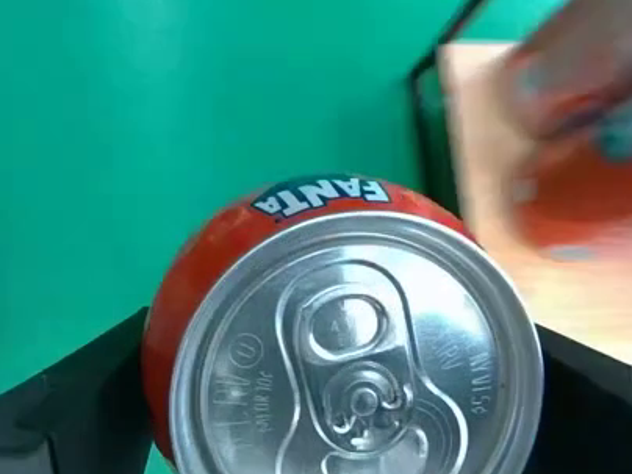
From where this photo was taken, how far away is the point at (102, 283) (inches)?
about 10.7 in
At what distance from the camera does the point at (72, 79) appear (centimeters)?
about 28.7 cm
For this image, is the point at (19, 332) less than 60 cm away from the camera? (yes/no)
yes
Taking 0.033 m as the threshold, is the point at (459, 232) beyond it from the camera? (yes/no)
yes
